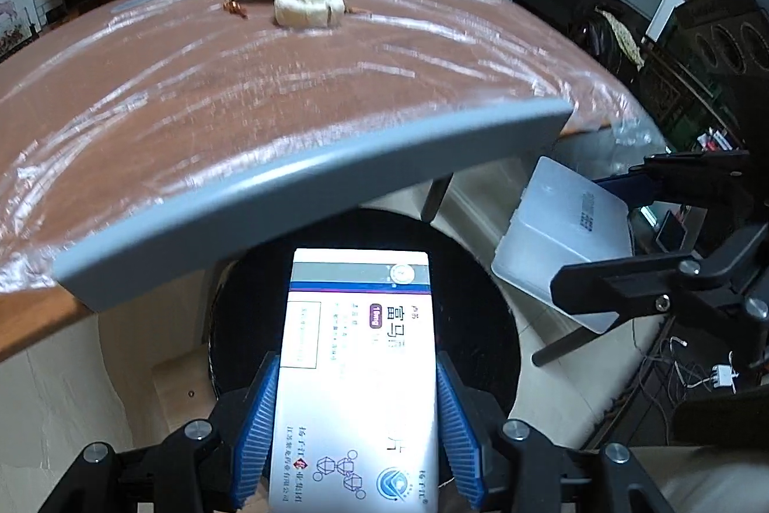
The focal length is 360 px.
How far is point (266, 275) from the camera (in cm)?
25.6
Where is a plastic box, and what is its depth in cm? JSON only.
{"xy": [563, 241], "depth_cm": 10.2}
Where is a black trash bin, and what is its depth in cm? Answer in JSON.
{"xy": [475, 317], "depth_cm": 26.1}
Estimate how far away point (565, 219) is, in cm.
11.2
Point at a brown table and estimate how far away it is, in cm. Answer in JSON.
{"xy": [184, 101], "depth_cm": 17.0}
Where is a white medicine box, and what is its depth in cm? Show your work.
Pixel: (359, 381)
Edges: (276, 383), (435, 386)
Span in pixels = √((435 − 276)² + (386 − 383)²) = 159 px
True span ≈ 4.7 cm
Distance = focal length × true span ÷ span in pixels = 360 × 4.7 ÷ 159 = 10.6 cm
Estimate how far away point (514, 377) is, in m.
0.240
